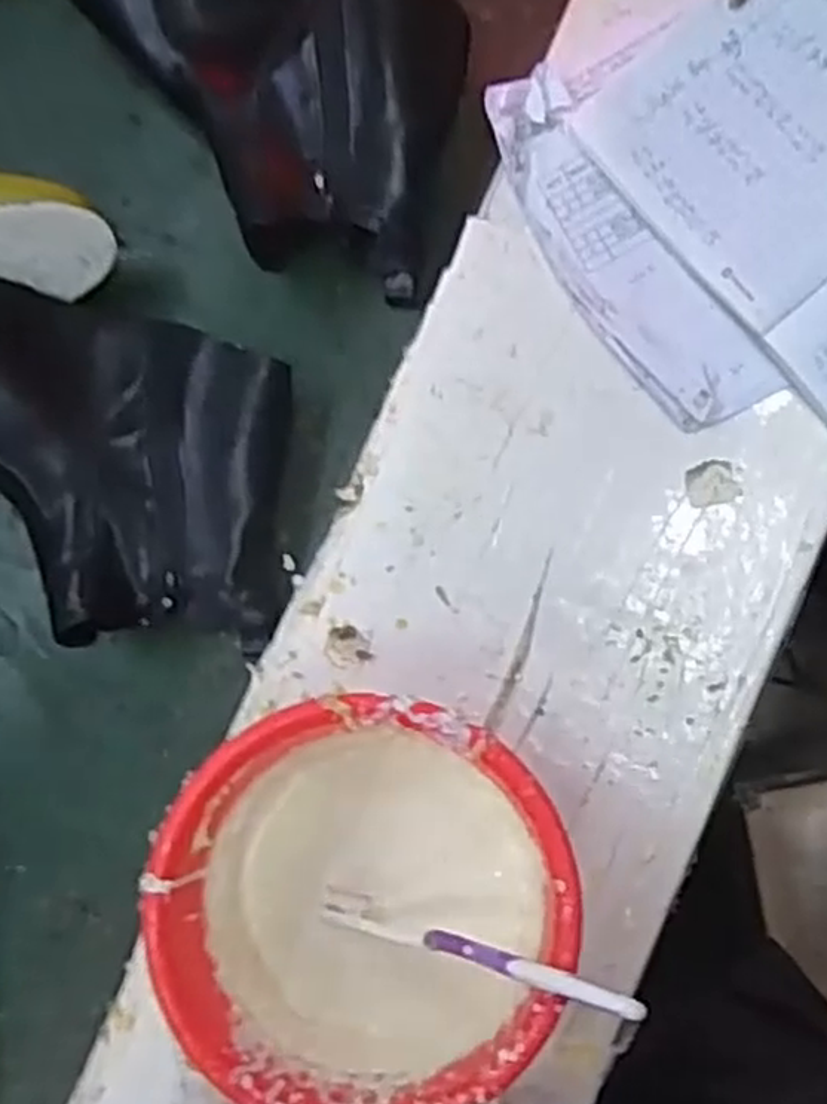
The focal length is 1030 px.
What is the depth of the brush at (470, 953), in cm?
47.1
